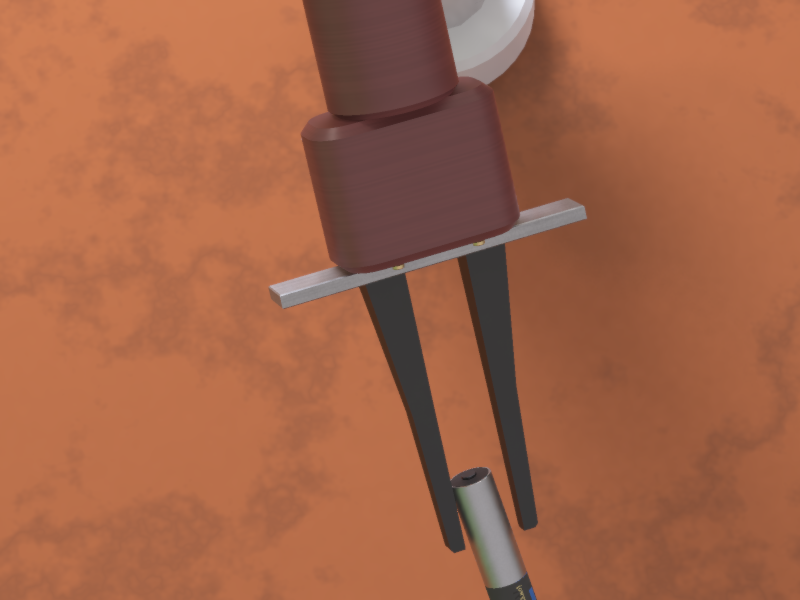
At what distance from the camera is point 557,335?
1.584 meters

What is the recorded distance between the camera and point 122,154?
163.0 cm

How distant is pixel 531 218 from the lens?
4.050 ft

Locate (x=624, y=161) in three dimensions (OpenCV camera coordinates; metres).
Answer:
(0.118, -0.073, 1.624)

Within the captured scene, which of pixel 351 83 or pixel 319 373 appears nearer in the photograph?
pixel 351 83

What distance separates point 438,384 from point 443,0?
0.197m

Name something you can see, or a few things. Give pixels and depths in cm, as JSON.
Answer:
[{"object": "battery", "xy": [491, 535], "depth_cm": 125.4}]

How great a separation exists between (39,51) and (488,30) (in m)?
0.242

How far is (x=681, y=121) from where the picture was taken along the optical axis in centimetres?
163.3

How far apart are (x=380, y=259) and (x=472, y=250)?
1.68 inches

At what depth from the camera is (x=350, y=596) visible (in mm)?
1530

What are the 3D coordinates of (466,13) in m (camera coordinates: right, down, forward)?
(0.035, -0.149, 1.612)

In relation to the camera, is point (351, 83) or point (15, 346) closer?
point (351, 83)

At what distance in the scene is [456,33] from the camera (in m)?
1.616

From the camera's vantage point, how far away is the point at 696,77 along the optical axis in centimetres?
164.3

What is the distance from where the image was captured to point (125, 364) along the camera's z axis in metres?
1.581

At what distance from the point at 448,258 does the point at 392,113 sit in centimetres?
6.9
